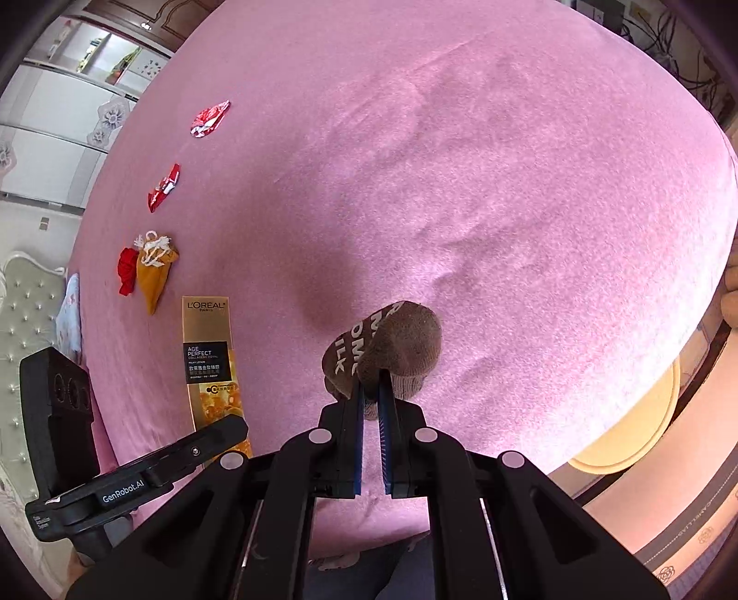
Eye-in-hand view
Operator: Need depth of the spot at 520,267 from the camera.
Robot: about 16.1 cm
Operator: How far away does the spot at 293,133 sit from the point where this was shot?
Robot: about 25.5 cm
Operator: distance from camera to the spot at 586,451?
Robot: about 14.2 cm
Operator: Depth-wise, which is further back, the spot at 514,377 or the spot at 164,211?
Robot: the spot at 164,211
